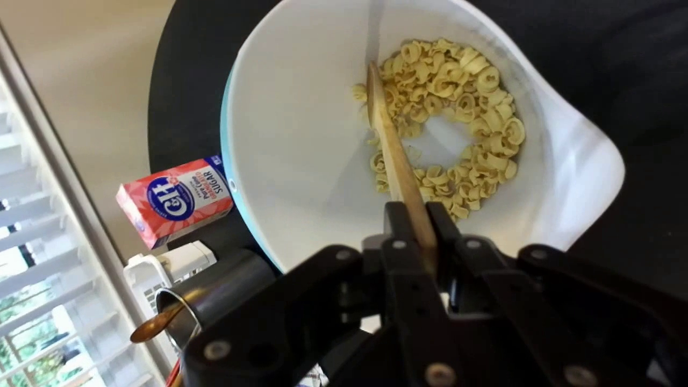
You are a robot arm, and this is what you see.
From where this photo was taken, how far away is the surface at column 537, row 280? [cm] In this image, the depth of the surface at column 537, row 280 is roughly 11.6cm.
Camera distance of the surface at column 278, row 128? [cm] The distance between the lens and the surface at column 278, row 128 is 39.4cm.
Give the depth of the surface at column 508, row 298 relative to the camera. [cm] The surface at column 508, row 298 lies at roughly 9.4cm from the camera.
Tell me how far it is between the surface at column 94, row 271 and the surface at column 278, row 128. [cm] The vector from the surface at column 94, row 271 to the surface at column 278, row 128 has a length of 79.2cm.
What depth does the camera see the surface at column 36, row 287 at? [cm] In camera coordinates, the surface at column 36, row 287 has a depth of 88.3cm.
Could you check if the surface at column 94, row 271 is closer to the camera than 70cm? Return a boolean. false
